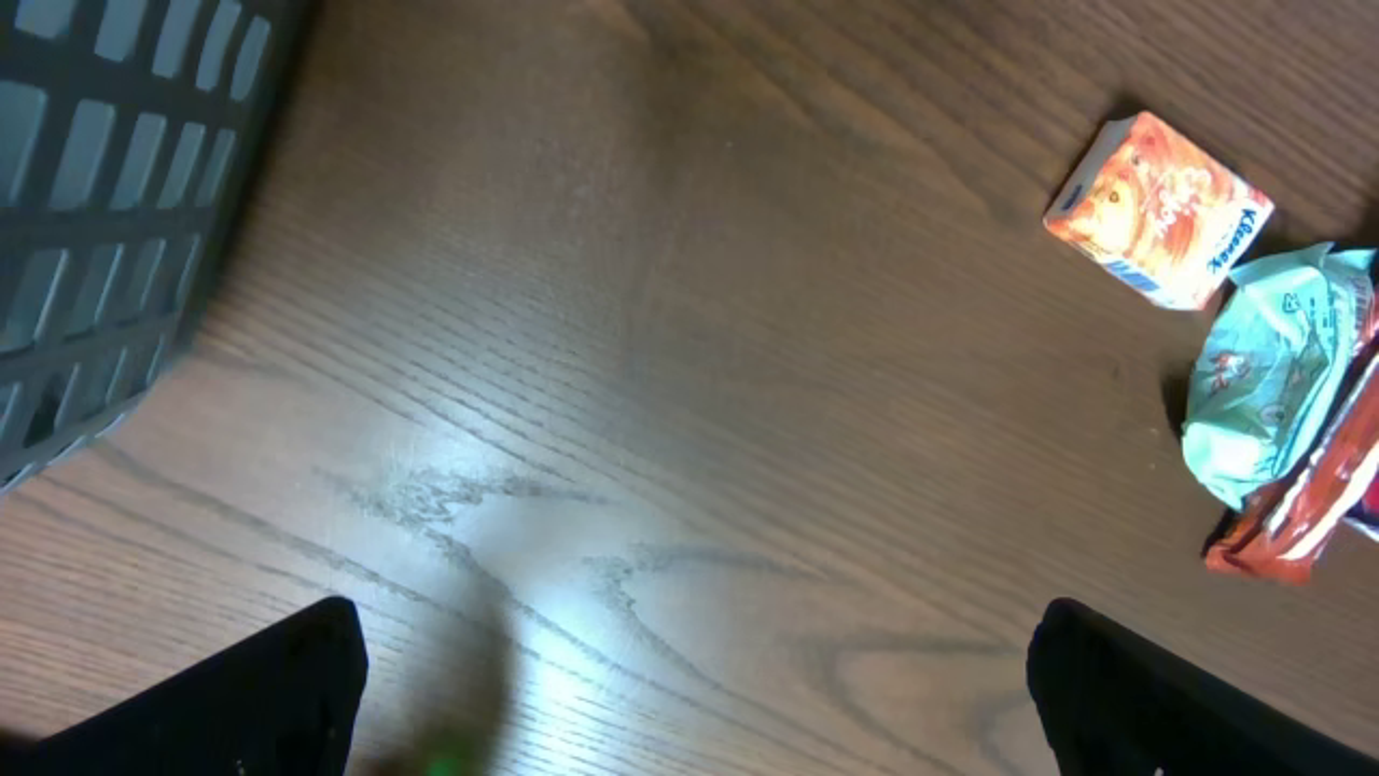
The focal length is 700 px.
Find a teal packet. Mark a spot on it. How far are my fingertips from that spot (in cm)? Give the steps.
Where the fingertips would meet: at (687, 637), depth ≈ 9.5 cm
Teal packet: at (1280, 348), depth ≈ 30.0 cm
Forward = object depth - fingertip depth = 30.0 - 9.5 = 20.5 cm
Right of the fingertips ≈ 25.5 cm
Down from the fingertips ≈ -5.2 cm
Total distance = sqrt(forward^2 + right^2 + down^2) = sqrt(20.5^2 + 25.5^2 + (-5.2)^2) = 33.1 cm
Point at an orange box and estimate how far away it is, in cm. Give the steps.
Pixel: (1155, 212)
Edges: (1082, 159), (1232, 263)
Span in pixels = sqrt((1232 - 1082)^2 + (263 - 159)^2) = 183 px
Actual span ≈ 7.5 cm
Distance from the camera = focal length * actual span / span in pixels = 700 * 7.5 / 183 = 28.7 cm
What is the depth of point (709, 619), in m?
0.337
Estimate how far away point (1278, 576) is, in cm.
34.2
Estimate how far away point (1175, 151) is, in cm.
28.0
